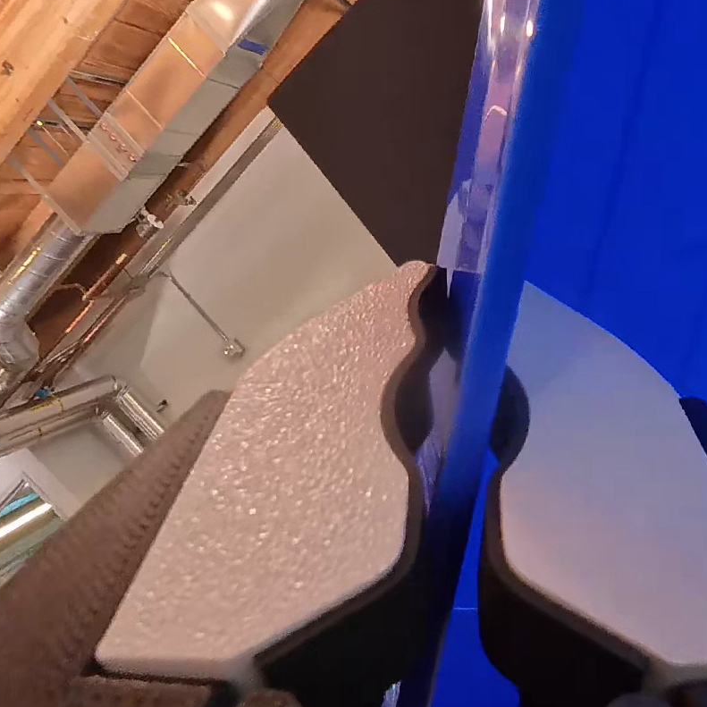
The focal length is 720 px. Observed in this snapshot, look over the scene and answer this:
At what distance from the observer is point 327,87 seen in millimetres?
500

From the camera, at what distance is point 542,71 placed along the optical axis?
77mm

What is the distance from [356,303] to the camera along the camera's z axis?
4.50 inches

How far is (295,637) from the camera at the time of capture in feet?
0.22

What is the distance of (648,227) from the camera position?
0.577ft

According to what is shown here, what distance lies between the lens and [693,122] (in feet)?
0.55

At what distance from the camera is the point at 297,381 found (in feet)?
0.33
